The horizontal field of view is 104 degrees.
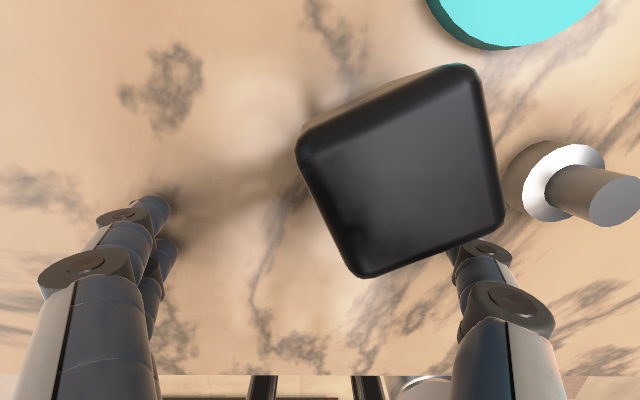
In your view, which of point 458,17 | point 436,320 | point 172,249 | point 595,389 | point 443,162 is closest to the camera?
point 443,162

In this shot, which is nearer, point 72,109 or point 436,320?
point 72,109

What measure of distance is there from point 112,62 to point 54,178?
2.42 inches

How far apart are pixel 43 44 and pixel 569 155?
215mm

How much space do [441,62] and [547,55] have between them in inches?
1.74

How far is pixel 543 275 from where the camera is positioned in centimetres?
14.4

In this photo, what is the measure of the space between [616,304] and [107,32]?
298 mm

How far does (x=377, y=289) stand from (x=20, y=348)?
215 mm

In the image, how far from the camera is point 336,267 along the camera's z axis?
0.452 ft

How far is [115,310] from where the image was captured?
52 mm

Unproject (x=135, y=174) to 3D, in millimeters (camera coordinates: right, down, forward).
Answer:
(-85, -12, 116)

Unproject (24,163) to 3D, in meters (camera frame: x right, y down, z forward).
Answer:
(-0.132, -0.016, 0.113)

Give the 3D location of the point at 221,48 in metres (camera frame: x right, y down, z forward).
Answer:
(-0.039, -0.060, 0.100)

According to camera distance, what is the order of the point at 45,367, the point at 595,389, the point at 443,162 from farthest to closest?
the point at 595,389 > the point at 443,162 > the point at 45,367

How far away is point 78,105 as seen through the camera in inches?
4.15

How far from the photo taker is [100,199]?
120 millimetres

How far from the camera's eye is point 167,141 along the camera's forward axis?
0.112 meters

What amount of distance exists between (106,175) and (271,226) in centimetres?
7.9

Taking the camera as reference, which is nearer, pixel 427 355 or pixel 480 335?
pixel 480 335

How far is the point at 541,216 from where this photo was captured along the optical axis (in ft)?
0.380

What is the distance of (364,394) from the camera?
787 mm

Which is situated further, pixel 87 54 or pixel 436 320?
pixel 436 320

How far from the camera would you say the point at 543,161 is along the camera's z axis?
10.7 cm
